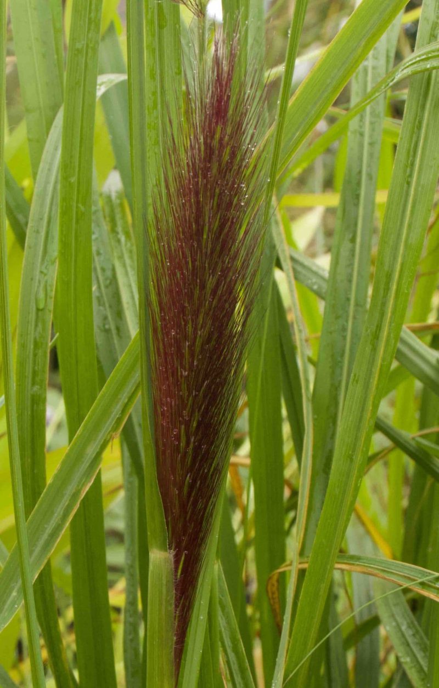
What width must the gripper clear to close on the narrow grass leaf at <347, 278>?
1.2 centimetres

What is the depth value of the narrow grass leaf at <347, 278>?
(A) 27.9 centimetres (B) 8.2 centimetres (C) 51.4 centimetres (D) 15.1 centimetres
A

